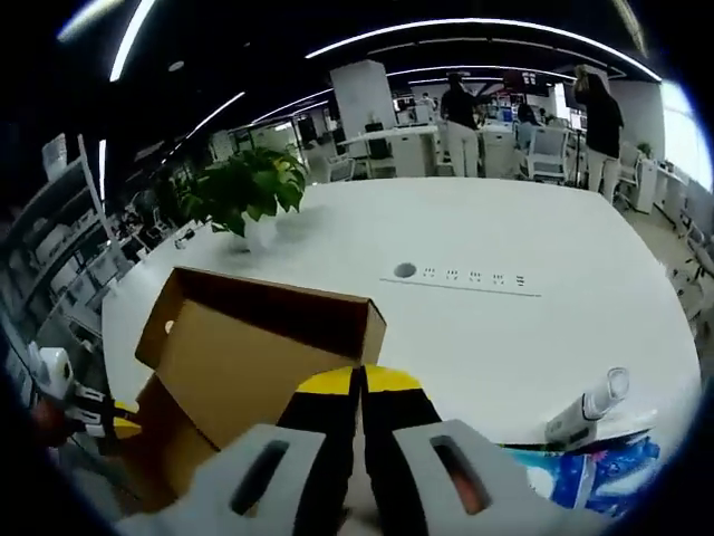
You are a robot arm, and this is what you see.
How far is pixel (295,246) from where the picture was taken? About 60.8 centimetres.
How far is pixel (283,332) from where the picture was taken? About 18.1 centimetres.
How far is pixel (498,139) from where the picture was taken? About 195.3 centimetres.
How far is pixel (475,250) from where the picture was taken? About 42.4 centimetres.
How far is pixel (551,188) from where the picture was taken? About 59.8 centimetres.
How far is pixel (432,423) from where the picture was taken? About 6.2 centimetres.
